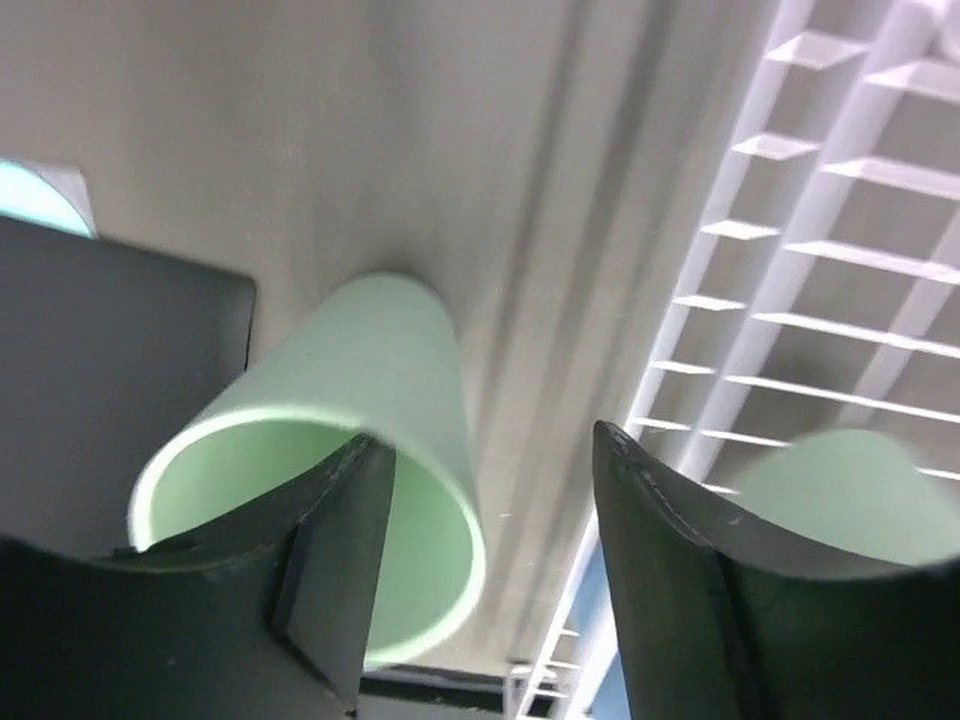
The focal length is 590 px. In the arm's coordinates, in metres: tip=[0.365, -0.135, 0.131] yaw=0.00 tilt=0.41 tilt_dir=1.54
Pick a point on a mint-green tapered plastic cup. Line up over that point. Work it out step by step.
Mint-green tapered plastic cup: at (245, 456)
Where the gripper would land: (490, 285)
Offset right in the picture ≈ -0.074 m
Offset up in the picture ≈ -0.020 m
Picture right, in the arm's axes = (cos(yaw), sin(yaw)) = (cos(0.00), sin(0.00)) = (1.000, 0.000)
Picture up, in the arm's axes = (-sin(yaw), cos(yaw)) = (0.000, 1.000)
Move = offset right × picture right + offset up × picture up = -0.074 × (1.000, 0.000) + (-0.020) × (0.000, 1.000) = (-0.074, -0.020) m
Goal = tip + move = (0.365, -0.135) + (-0.074, -0.020) = (0.291, -0.155) m
Distance to move = √((-0.074)² + (-0.020)²) = 0.077 m
Lined up before the move (within 0.02 m)? 0.077 ≥ 0.02, so no
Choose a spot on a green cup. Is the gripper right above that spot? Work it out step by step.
Green cup: at (845, 488)
Where the gripper would land: (490, 285)
Offset right in the picture ≈ 0.129 m
Offset up in the picture ≈ -0.054 m
Picture right, in the arm's axes = (cos(yaw), sin(yaw)) = (cos(0.00), sin(0.00)) = (1.000, 0.000)
Picture up, in the arm's axes = (-sin(yaw), cos(yaw)) = (0.000, 1.000)
Move = offset right × picture right + offset up × picture up = 0.129 × (1.000, 0.000) + (-0.054) × (0.000, 1.000) = (0.129, -0.054) m
Goal = tip + move = (0.365, -0.135) + (0.129, -0.054) = (0.494, -0.189) m
Distance to move = √(0.129² + (-0.054)²) = 0.140 m
Lined up (within 0.02 m)? 0.140 ≥ 0.02, so no
